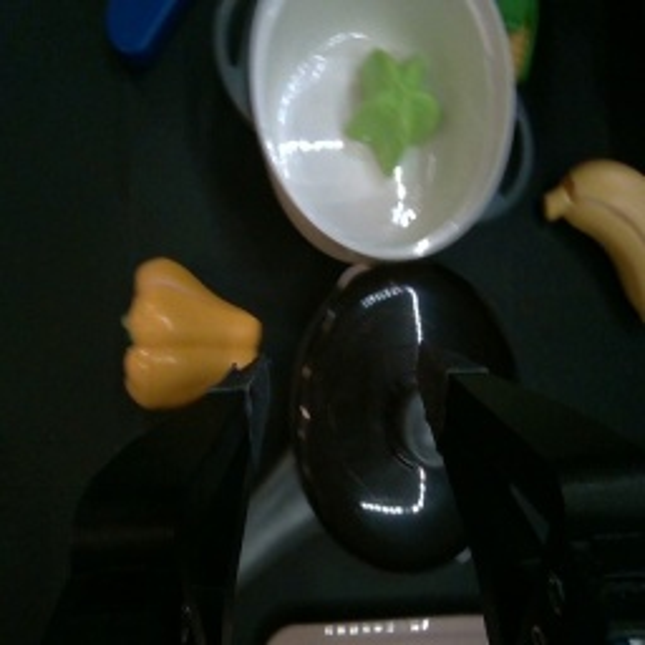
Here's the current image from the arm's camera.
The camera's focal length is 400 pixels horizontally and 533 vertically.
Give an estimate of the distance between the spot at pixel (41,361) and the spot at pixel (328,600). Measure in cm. 18.2 centimeters
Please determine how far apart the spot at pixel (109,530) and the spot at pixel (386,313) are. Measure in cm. 14.6 centimeters
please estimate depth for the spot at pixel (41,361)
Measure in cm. 20.6 centimeters
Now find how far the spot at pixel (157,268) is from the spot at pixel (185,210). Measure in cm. 4.1 centimeters
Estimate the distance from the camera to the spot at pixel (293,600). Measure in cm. 21.6 centimeters
